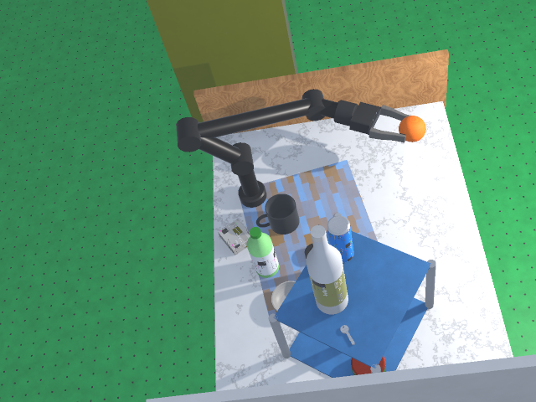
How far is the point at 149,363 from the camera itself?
268.4 cm

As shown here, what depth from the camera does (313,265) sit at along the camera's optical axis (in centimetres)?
144.1

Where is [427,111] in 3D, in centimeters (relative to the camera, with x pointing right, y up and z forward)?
(50.1, 28.0, 217.4)

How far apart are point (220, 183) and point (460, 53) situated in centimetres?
172.6

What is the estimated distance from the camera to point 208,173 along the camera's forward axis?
10.398 feet

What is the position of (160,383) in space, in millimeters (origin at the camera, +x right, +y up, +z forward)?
(-408, -695, 2627)

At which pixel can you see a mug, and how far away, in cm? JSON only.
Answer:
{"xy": [280, 214], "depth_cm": 204.1}

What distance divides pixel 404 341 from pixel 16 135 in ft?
8.20

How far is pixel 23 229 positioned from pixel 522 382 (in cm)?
250.4

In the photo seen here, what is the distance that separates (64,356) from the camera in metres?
2.76

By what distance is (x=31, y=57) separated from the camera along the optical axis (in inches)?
151.81

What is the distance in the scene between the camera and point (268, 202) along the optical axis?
198.5 cm

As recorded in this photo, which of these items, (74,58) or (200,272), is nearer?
(200,272)

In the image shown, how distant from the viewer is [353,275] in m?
1.64

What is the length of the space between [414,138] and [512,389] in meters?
0.84

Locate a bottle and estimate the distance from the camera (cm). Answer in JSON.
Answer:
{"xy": [262, 253], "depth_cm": 182.5}

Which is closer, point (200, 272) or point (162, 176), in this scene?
point (200, 272)

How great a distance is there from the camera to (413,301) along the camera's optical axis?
181.4 centimetres

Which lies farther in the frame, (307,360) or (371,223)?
(371,223)
